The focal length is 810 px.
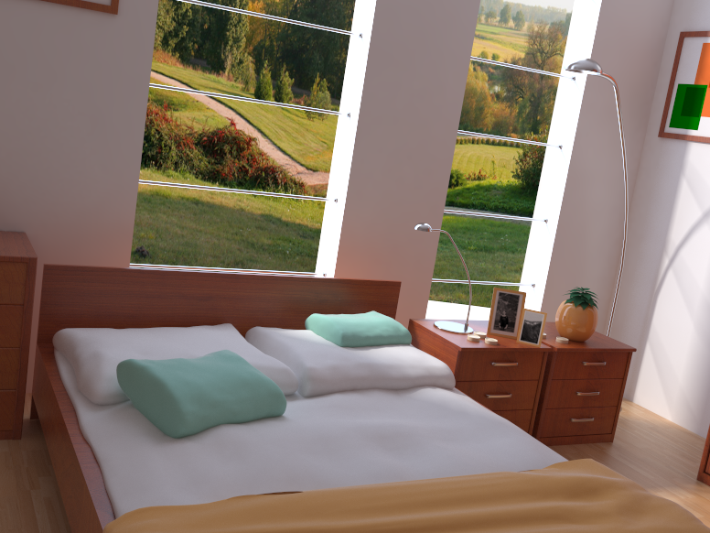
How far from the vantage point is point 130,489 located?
1.85m

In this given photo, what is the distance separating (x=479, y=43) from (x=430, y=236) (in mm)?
2452

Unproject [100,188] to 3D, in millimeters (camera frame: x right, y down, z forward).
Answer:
(-952, -292, 2997)

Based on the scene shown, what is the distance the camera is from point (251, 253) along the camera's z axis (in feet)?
18.3

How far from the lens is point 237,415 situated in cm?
226

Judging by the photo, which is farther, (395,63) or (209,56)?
(209,56)

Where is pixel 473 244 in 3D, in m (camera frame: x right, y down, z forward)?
(0.86, -0.16, 5.96)

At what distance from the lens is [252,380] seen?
2378mm

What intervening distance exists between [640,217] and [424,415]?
2107 mm

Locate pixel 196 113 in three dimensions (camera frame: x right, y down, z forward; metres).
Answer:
(-1.03, -0.99, 5.20)

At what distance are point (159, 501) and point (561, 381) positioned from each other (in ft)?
6.59

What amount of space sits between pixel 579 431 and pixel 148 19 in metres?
2.39

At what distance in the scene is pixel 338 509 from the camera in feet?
6.05

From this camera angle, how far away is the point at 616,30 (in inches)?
155

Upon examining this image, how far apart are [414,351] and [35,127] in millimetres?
1583

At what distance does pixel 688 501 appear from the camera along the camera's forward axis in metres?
3.07

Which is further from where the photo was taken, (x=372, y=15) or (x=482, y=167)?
(x=482, y=167)

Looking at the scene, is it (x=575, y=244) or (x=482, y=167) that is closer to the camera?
(x=575, y=244)

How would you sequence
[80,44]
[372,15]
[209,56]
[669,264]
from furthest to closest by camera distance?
[209,56], [669,264], [372,15], [80,44]

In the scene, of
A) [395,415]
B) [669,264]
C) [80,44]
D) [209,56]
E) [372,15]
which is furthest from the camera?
[209,56]

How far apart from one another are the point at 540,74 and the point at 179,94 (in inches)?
99.3

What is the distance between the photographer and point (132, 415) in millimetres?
2215

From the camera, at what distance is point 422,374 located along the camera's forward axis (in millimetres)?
2851
